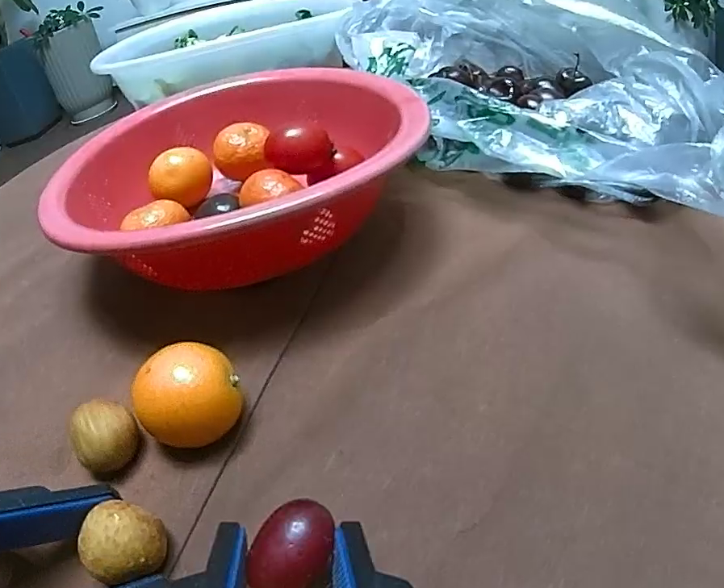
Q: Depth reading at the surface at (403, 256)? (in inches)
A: ~9.2 inches
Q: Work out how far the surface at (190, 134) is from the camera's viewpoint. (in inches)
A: ~11.7 inches
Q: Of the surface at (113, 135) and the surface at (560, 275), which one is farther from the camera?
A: the surface at (113, 135)
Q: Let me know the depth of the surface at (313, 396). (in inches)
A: ~6.9 inches
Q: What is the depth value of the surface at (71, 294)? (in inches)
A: ~9.3 inches
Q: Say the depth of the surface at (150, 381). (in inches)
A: ~5.7 inches
